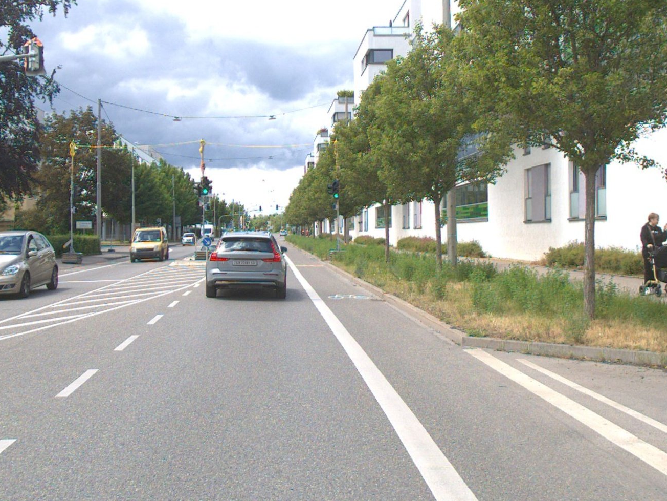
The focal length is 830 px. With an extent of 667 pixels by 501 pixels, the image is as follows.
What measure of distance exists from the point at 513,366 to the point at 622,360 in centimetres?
141

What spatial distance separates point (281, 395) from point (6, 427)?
2518 millimetres

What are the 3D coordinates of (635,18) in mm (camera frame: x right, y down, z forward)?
(3855, -2823, 10724)

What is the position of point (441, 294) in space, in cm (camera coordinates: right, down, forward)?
(217, 85, 1682)

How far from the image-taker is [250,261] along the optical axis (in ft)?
58.9

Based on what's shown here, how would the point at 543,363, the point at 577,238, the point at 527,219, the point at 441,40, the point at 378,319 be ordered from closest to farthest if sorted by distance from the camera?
1. the point at 543,363
2. the point at 378,319
3. the point at 441,40
4. the point at 577,238
5. the point at 527,219

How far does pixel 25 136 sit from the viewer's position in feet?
147

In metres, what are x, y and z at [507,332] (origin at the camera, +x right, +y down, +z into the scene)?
(2.39, 1.08, 11.59)

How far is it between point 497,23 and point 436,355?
4756 millimetres

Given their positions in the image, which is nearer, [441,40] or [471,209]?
[441,40]

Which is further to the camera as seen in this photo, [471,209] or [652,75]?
[471,209]

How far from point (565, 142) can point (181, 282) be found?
14.9 meters

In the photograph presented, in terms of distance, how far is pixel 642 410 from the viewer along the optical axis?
7.42 m

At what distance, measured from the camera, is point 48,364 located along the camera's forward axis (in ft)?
30.7

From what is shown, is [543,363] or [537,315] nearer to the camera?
[543,363]

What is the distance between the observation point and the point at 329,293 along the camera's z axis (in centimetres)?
2050

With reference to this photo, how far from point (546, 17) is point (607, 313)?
4.07m

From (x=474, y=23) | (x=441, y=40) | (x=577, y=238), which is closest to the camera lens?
(x=474, y=23)

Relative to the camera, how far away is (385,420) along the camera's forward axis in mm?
6927

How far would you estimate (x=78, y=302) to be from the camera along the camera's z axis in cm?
1764

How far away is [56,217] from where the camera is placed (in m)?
61.0

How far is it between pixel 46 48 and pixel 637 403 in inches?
701

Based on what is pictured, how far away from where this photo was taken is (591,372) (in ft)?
30.6
